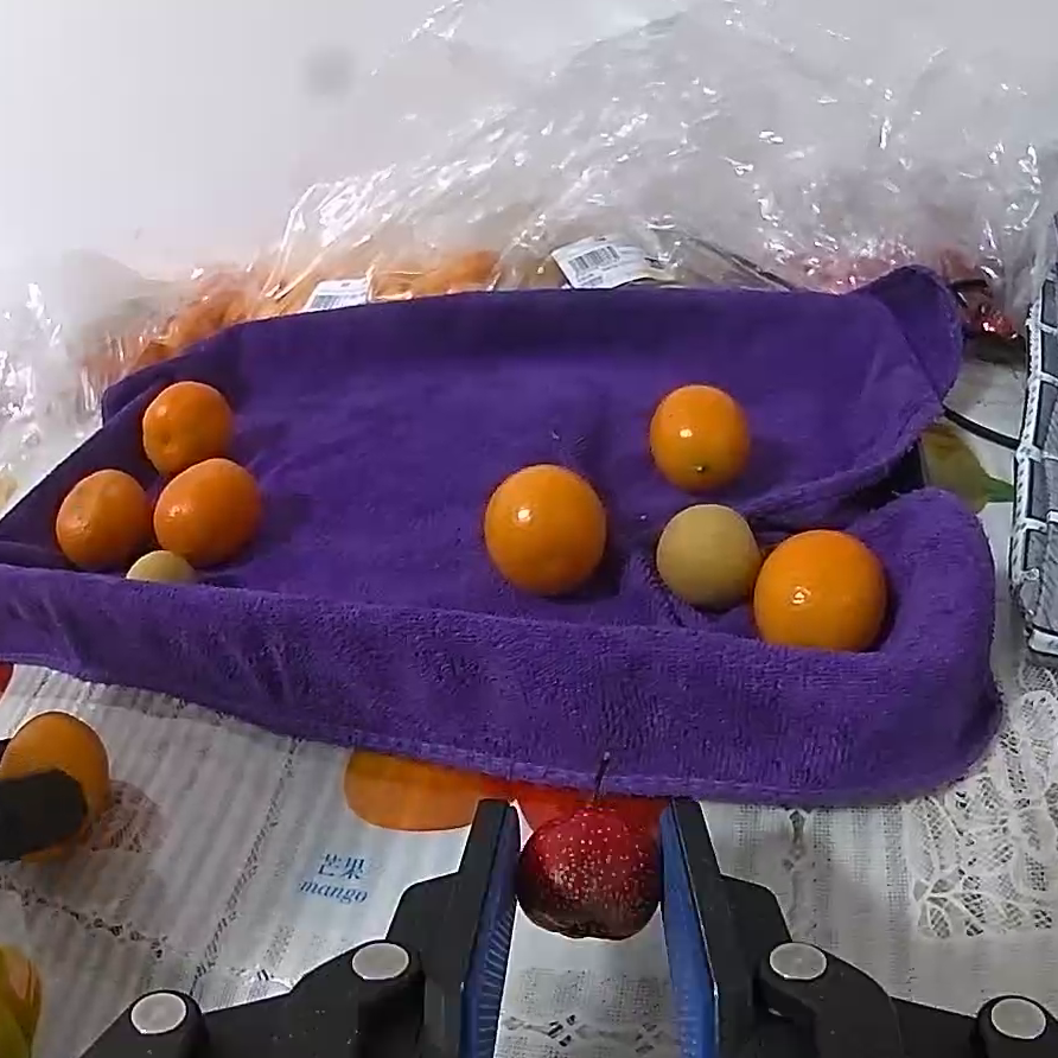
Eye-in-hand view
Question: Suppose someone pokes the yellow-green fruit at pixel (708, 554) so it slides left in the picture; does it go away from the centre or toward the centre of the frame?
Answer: toward the centre

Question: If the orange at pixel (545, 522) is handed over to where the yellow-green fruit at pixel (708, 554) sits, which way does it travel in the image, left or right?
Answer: right

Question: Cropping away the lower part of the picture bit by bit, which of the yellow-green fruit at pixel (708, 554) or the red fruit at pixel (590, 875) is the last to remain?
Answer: the yellow-green fruit

